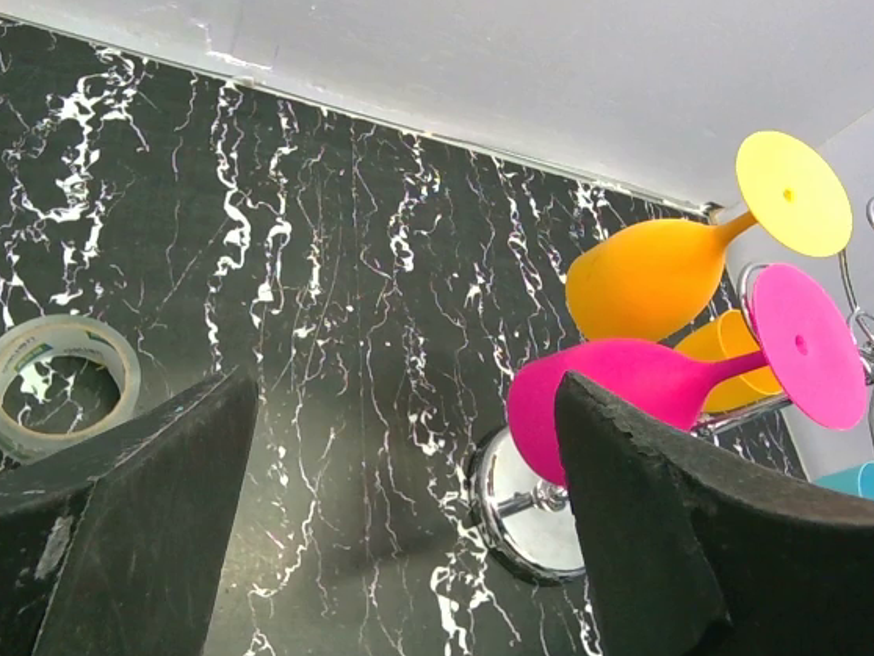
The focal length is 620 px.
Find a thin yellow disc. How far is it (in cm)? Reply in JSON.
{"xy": [791, 190], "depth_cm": 32.6}
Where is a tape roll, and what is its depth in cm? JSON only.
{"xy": [43, 338], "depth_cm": 41.4}
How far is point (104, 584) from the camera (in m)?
0.077
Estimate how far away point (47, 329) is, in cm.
41.0
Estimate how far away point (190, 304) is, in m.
0.508
